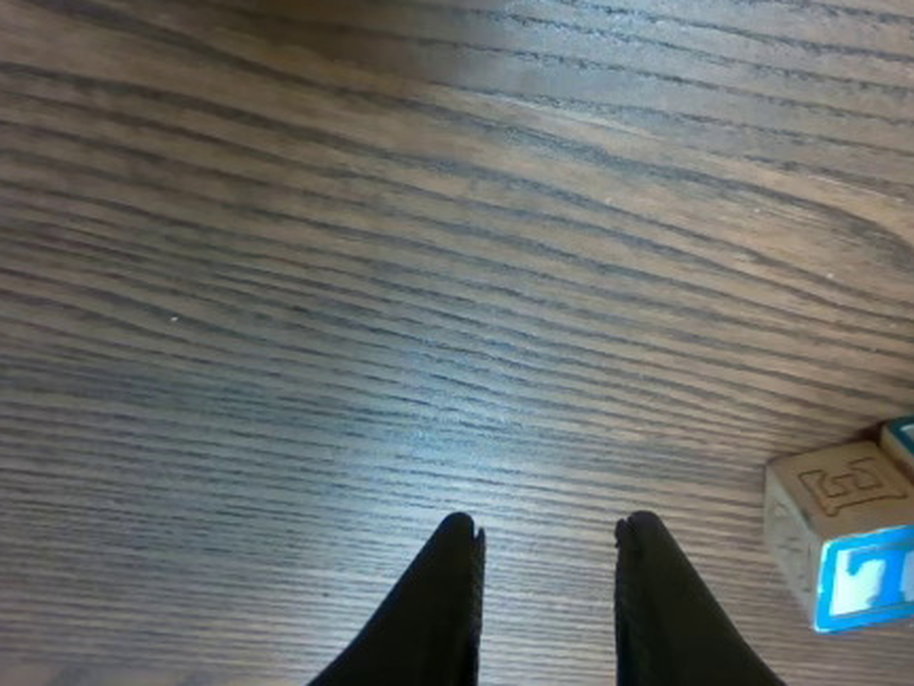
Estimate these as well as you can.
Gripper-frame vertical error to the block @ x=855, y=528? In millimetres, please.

down 39 mm

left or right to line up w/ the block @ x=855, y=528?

right

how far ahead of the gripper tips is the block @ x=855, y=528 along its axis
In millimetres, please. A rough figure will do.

roughly 45 mm

